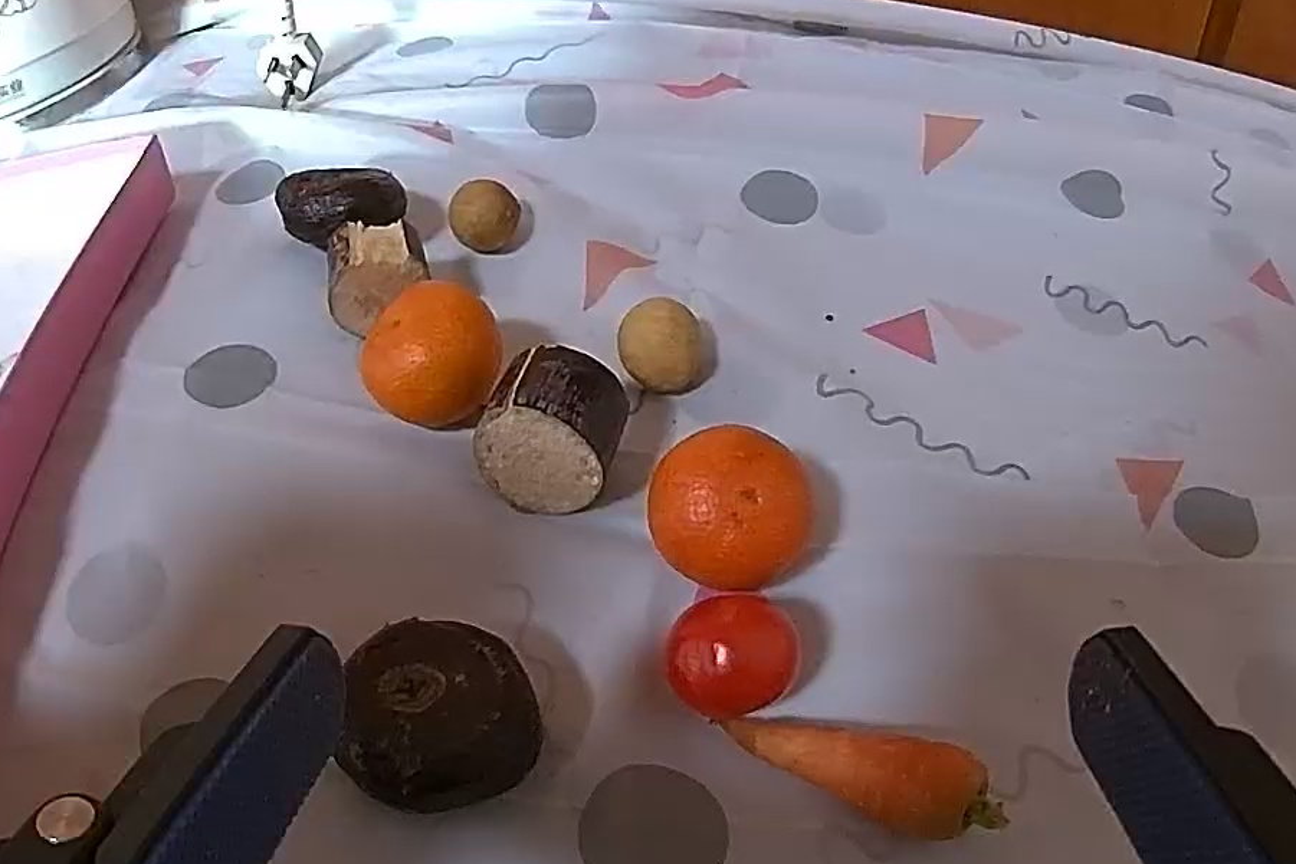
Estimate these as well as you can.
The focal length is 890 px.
If the left half of the photo were blacked out, could you still see the part of the patterned cloth at [1230, 367]?
yes
To move the carrot farther from the middle of the picture, which way would it have to go, left or right?
right
